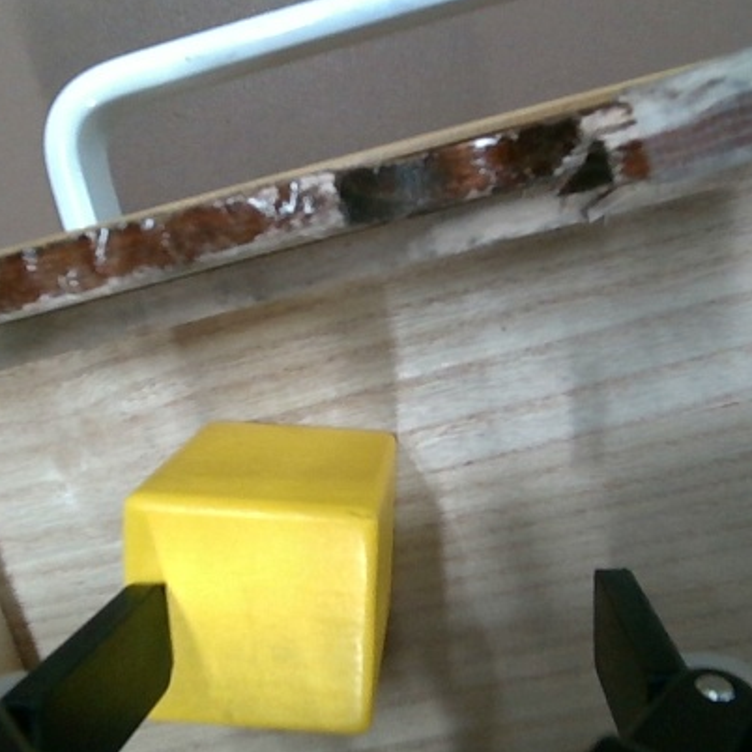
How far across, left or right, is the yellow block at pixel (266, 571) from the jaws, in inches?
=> left by 0.8in
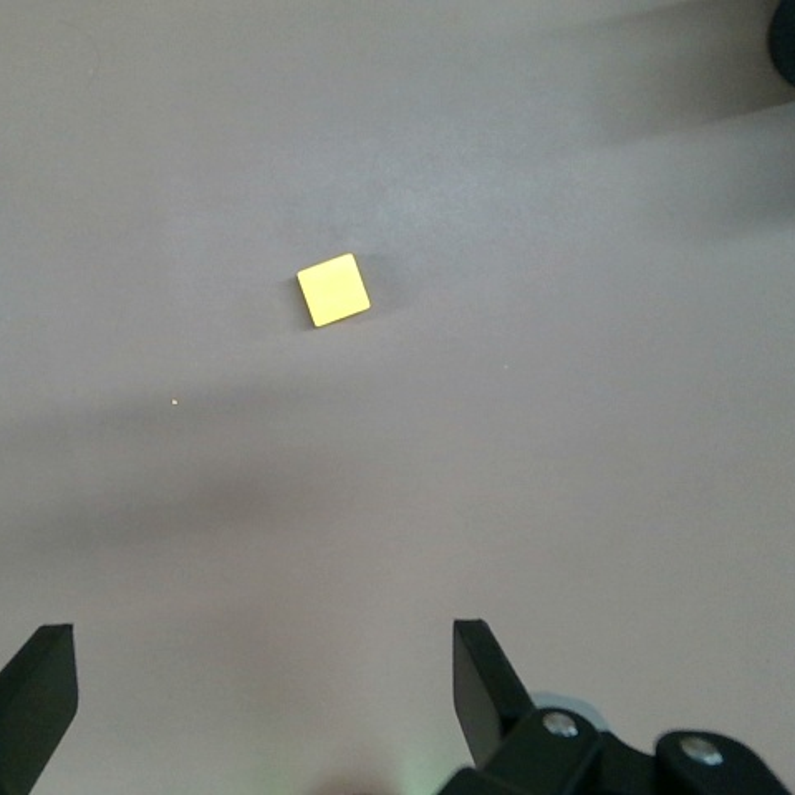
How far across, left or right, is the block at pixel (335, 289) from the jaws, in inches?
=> right by 1.5in
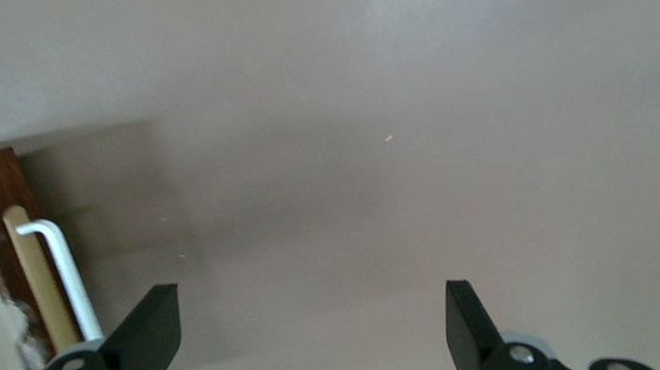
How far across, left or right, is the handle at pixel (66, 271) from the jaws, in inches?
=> left by 10.4in
